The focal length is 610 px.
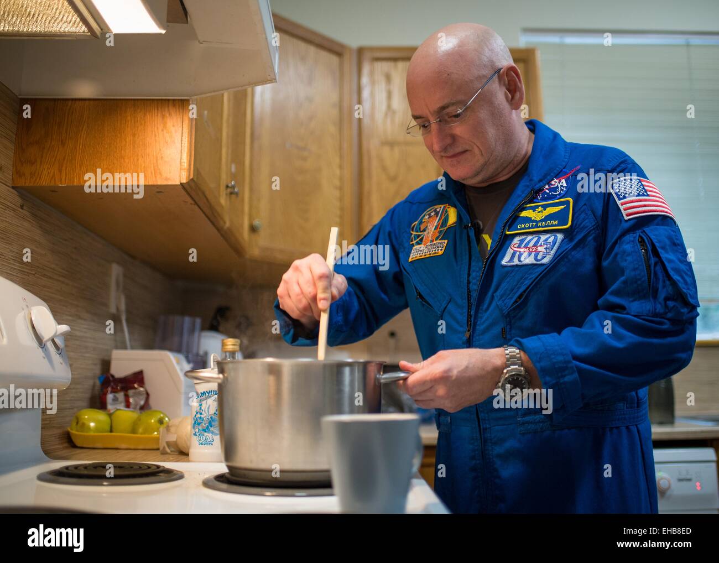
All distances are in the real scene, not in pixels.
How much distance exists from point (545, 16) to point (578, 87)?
12.3 inches

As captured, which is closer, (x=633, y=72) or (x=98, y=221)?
(x=98, y=221)

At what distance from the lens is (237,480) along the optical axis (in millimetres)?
612

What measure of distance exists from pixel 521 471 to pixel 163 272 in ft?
4.70

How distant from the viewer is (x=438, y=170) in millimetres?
2039

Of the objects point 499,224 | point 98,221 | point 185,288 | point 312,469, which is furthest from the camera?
point 185,288

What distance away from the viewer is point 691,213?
2.31 m

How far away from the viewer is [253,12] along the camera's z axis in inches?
30.0

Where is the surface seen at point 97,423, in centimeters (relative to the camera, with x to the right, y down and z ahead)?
(-48, 26, 113)

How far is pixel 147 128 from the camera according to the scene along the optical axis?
0.98 m

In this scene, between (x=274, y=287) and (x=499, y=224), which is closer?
(x=499, y=224)

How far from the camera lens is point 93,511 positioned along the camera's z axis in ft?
1.64

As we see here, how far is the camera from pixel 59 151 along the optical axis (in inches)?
38.3

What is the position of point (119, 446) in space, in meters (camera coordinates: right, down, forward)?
(-0.43, 0.30, 1.10)

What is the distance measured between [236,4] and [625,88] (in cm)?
217

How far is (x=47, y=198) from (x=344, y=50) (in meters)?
1.30

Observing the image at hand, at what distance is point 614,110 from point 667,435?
137 cm

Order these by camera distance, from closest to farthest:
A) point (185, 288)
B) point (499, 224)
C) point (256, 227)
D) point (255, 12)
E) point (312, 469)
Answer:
point (312, 469), point (255, 12), point (499, 224), point (256, 227), point (185, 288)

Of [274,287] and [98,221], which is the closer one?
[98,221]

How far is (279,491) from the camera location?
56 centimetres

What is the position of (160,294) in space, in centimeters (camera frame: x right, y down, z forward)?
(-64, 4, 195)

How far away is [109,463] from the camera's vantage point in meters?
0.74

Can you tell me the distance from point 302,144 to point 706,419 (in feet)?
5.52
